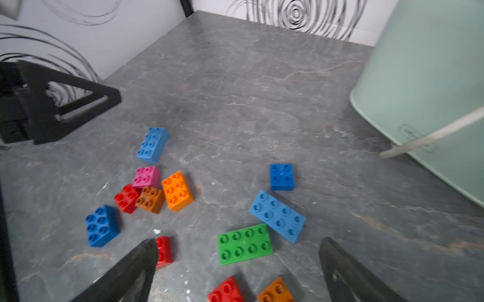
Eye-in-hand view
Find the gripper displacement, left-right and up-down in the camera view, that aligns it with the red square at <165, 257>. 9.4 cm left, then 12.5 cm down
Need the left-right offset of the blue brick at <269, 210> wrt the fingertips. 4.0 cm right
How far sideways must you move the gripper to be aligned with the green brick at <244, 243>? 0.8 cm right
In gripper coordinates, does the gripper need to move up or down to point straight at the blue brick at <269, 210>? down
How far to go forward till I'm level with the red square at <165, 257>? 7.5 cm
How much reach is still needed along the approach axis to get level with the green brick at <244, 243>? 7.3 cm
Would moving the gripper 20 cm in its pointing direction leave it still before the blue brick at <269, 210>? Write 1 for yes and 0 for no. 0
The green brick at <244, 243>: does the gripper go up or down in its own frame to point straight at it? down
